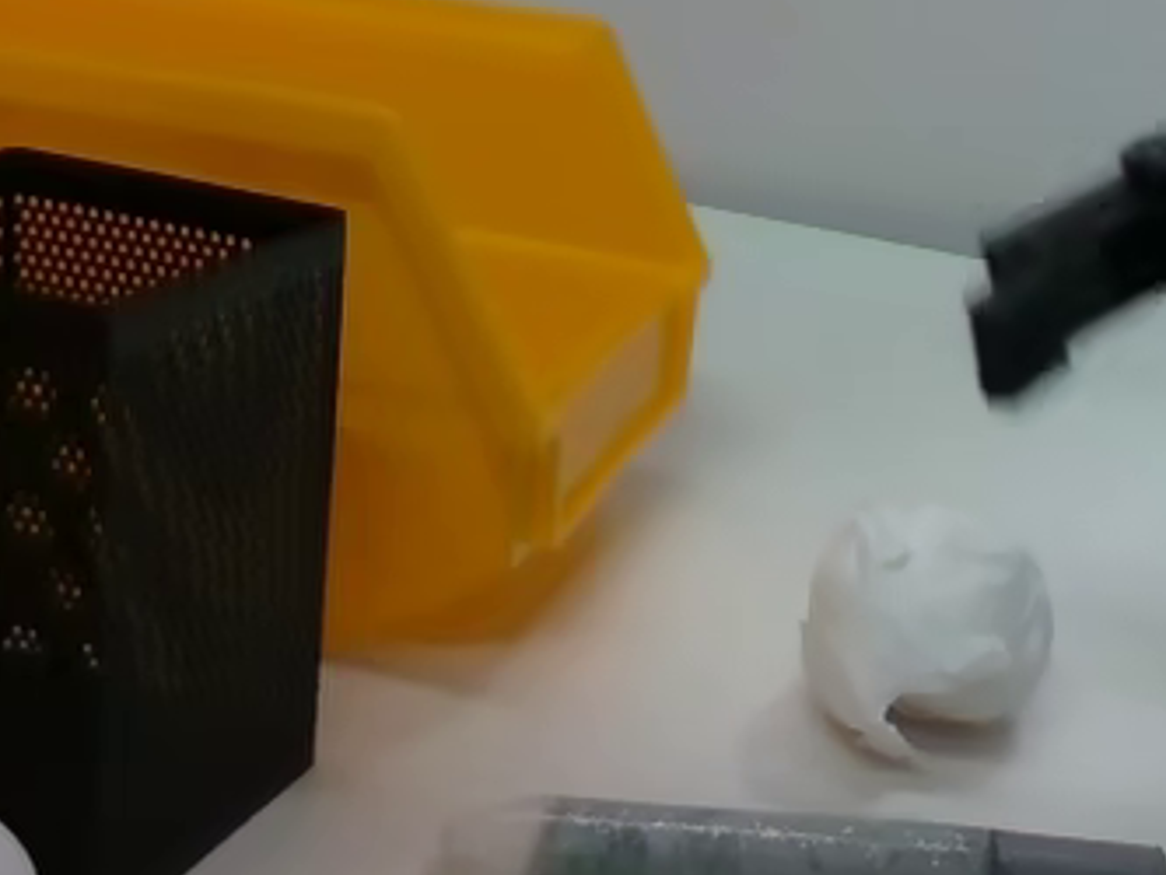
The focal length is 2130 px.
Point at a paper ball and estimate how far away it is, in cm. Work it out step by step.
Pixel: (922, 628)
Endpoints: (803, 635), (1052, 635)
Apparent size = 1052 - 803 = 249 px
True size ≈ 5.1 cm
Distance = focal length * true size / apparent size = 2130 * 5.1 / 249 = 43.6 cm
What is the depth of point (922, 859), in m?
0.381
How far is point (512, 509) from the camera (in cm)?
43.9
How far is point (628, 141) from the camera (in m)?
0.545
